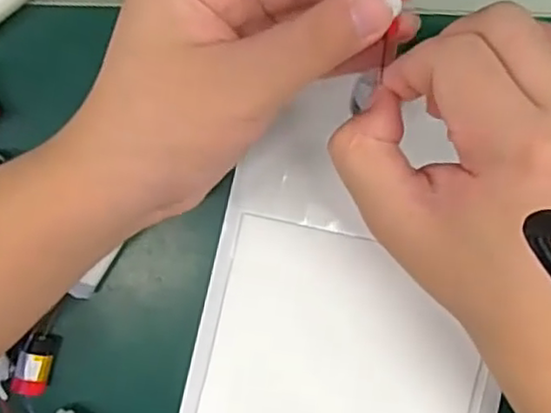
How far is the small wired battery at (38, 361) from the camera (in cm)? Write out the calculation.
Edges: (43, 333), (25, 397)
Physical span ~ 3.2 cm
Span in the image = sqrt((43 - 25)**2 + (397 - 333)**2) = 66 px
Focal length ~ 670 px
Distance from the camera = focal length * physical span / span in the image = 670 * 3.2 / 66 = 32.5 cm
